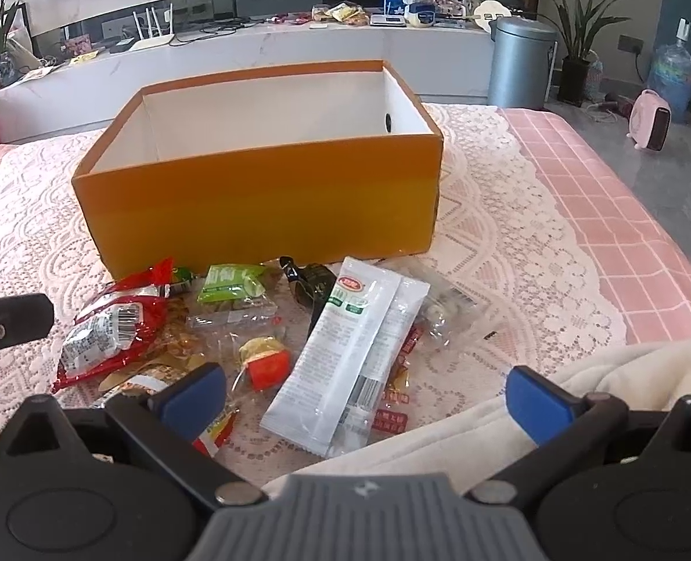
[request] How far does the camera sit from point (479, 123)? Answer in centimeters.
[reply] 57.8
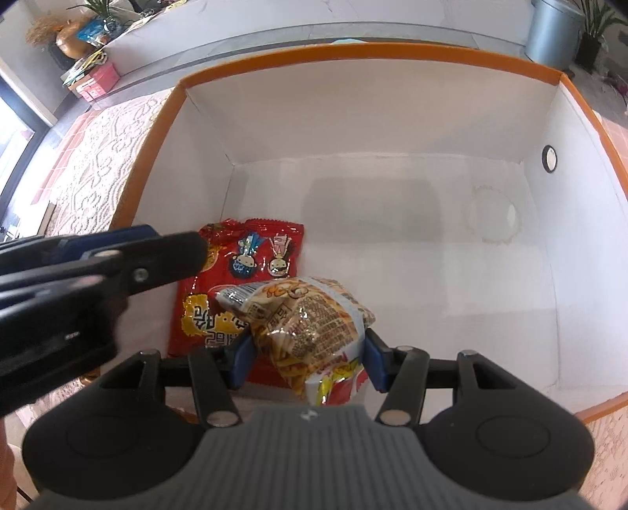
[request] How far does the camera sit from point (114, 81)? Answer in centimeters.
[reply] 136.6
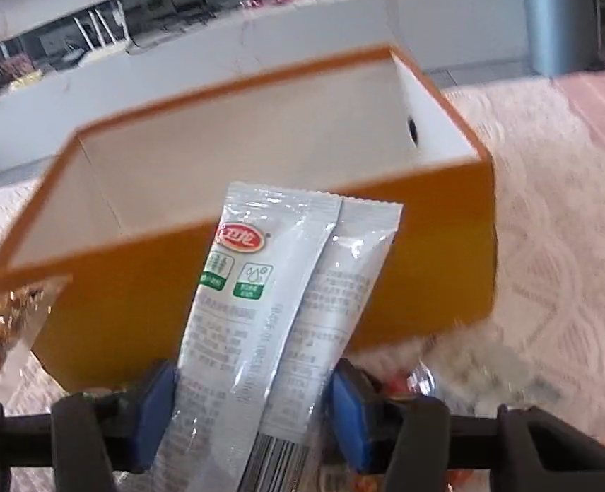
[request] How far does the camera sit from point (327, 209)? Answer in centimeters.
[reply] 15.6
